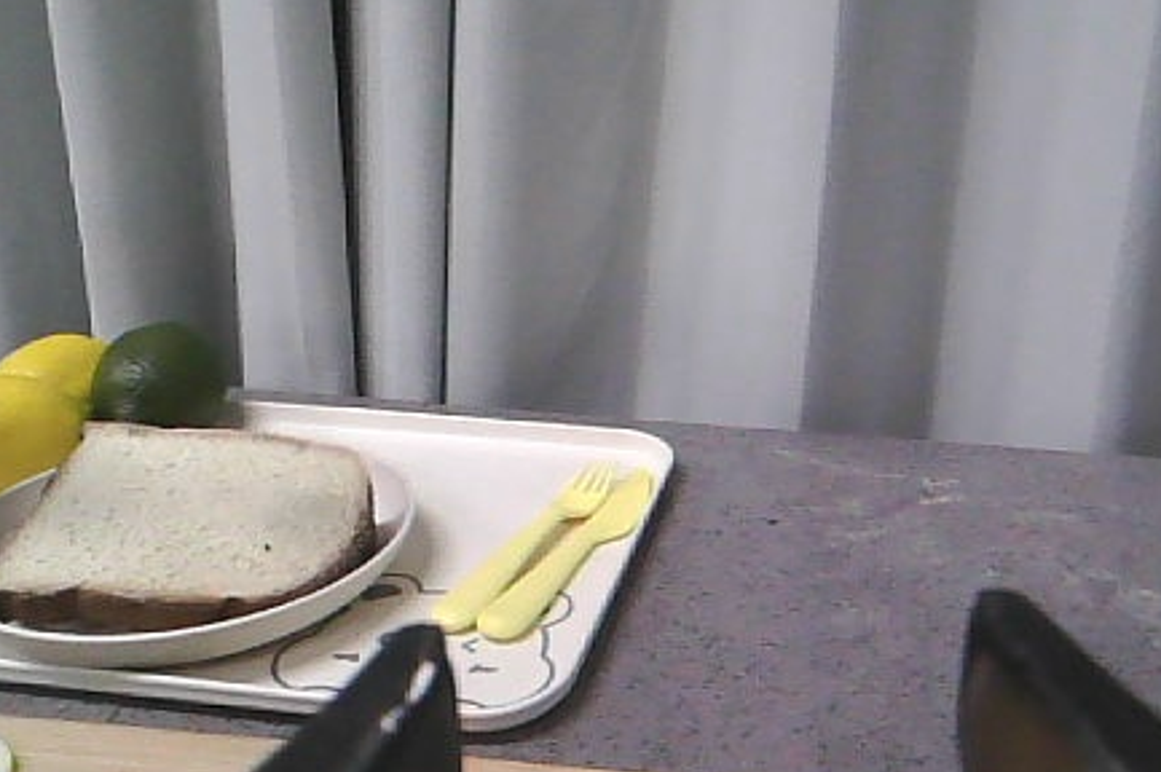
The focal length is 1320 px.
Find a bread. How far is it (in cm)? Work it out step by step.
Pixel: (170, 529)
Opposite edges: (24, 522), (375, 544)
Size in pixels = √((375 − 24)² + (544 − 522)²) = 352 px
Real size ≈ 14.3 cm
Distance from the camera = focal length × real size ÷ size in pixels = 1320 × 14.3 ÷ 352 = 53.6 cm
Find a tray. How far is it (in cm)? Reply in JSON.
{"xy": [478, 475], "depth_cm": 70.4}
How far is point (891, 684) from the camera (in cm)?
53.6
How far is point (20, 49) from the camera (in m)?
0.814
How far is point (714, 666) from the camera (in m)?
0.546
